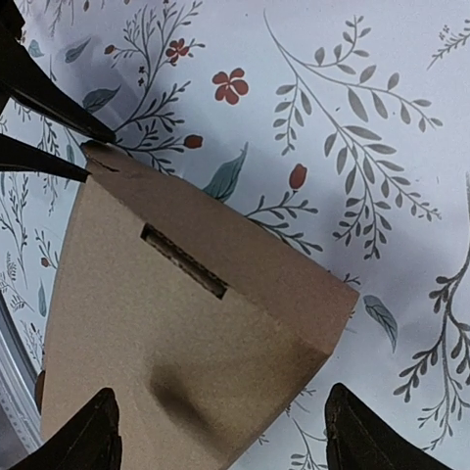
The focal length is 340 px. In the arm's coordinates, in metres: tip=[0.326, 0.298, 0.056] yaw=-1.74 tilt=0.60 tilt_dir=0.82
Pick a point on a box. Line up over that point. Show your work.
Box: at (184, 310)
Going straight down, the gripper lands at: (221, 405)
Offset right in the picture ≈ -0.008 m
Offset up in the picture ≈ 0.032 m
Picture right, in the arm's axes = (cos(yaw), sin(yaw)) = (cos(-1.74), sin(-1.74)) = (-0.168, -0.986)
Picture up, in the arm's axes = (-sin(yaw), cos(yaw)) = (0.986, -0.168)
Move = offset right × picture right + offset up × picture up = -0.008 × (-0.168, -0.986) + 0.032 × (0.986, -0.168) = (0.033, 0.003) m
New position = tip + move = (0.326, 0.298) + (0.033, 0.003) = (0.359, 0.301) m
Distance to move = √(0.033² + 0.003²) = 0.033 m
Lined up already (within 0.02 m)? 0.033 ≥ 0.02, so no
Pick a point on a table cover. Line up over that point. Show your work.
Table cover: at (358, 126)
Going straight down, the gripper lands at: (221, 405)
Offset right in the picture ≈ 0.032 m
Offset up in the picture ≈ 0.087 m
Picture right, in the arm's axes = (cos(yaw), sin(yaw)) = (cos(-1.74), sin(-1.74)) = (-0.168, -0.986)
Picture up, in the arm's axes = (-sin(yaw), cos(yaw)) = (0.986, -0.168)
Move = offset right × picture right + offset up × picture up = 0.032 × (-0.168, -0.986) + 0.087 × (0.986, -0.168) = (0.080, -0.046) m
New position = tip + move = (0.326, 0.298) + (0.080, -0.046) = (0.406, 0.252) m
Distance to move = √(0.080² + (-0.046)²) = 0.092 m
Lined up already (within 0.02 m)? 0.092 ≥ 0.02, so no
